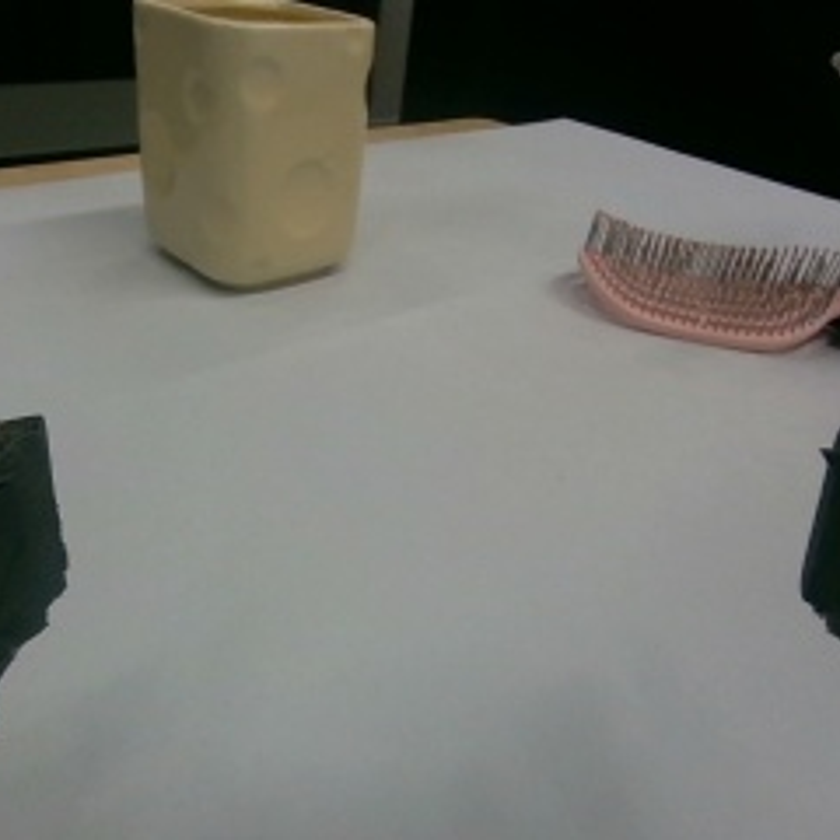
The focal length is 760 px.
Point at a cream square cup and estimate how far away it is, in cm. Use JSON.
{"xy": [253, 64], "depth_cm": 28.5}
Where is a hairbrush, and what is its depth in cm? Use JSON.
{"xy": [754, 299], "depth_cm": 35.7}
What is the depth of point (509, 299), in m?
0.37
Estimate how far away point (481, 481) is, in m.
0.25
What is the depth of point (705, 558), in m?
0.23
